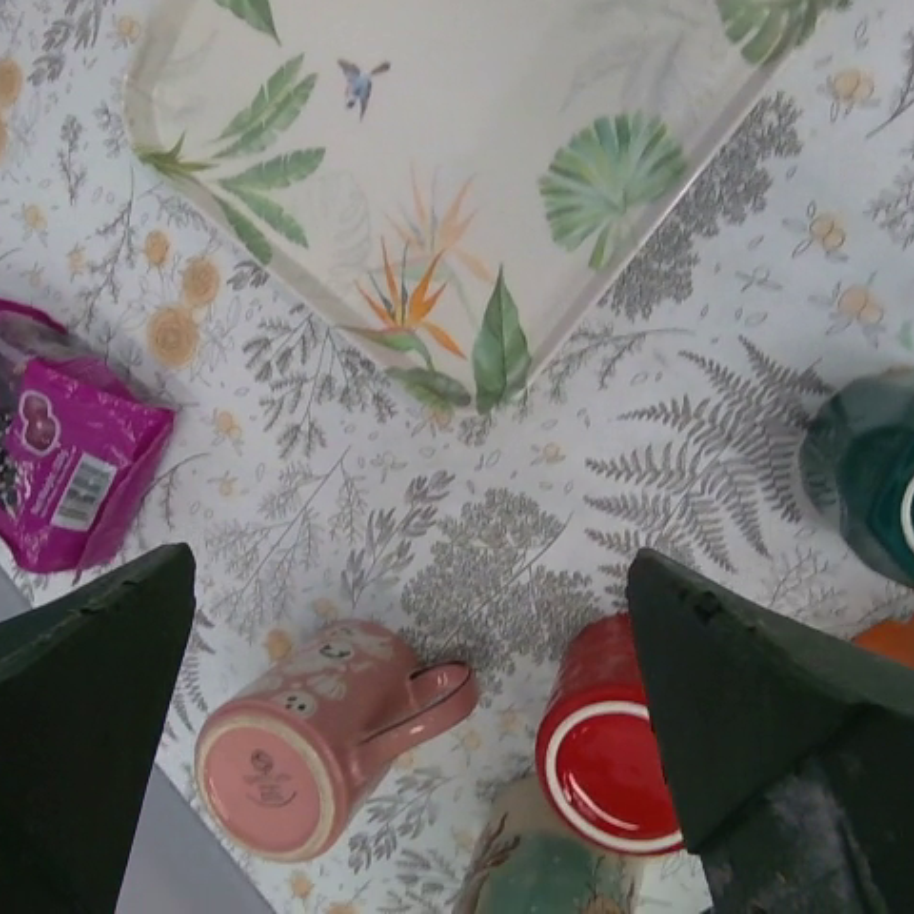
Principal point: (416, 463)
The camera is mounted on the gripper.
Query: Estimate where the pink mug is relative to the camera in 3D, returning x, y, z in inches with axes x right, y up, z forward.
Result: (-2.0, -5.4, 13.5)
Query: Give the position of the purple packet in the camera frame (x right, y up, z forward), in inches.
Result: (-9.0, 0.8, 17.4)
